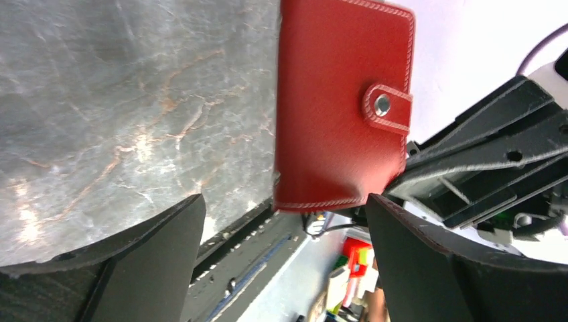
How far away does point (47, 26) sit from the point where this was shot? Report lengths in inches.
about 5 inches
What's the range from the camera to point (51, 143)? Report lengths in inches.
about 6 inches
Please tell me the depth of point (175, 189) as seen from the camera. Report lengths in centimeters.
about 23 centimeters
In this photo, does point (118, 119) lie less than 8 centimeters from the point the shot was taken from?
no
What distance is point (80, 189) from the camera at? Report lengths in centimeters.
about 16 centimeters
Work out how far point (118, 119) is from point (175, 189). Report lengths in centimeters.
about 7 centimeters
